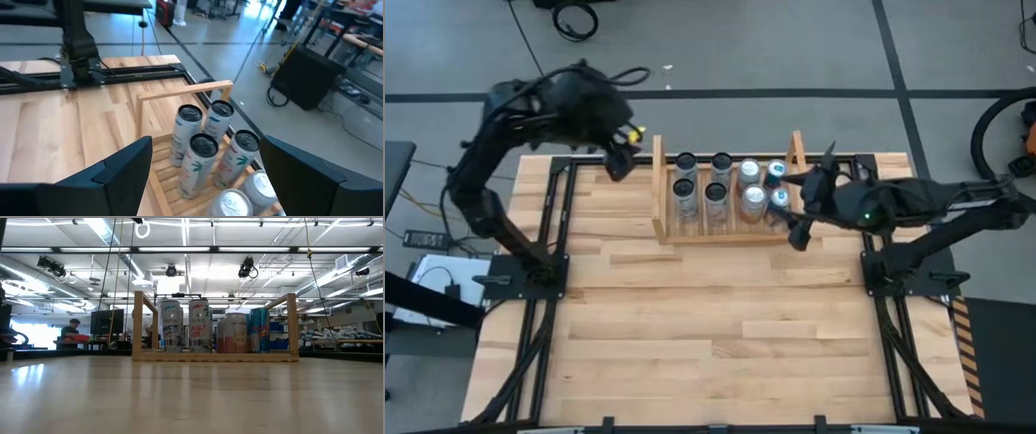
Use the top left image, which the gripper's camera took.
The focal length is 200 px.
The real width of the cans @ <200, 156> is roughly 0.054 m.
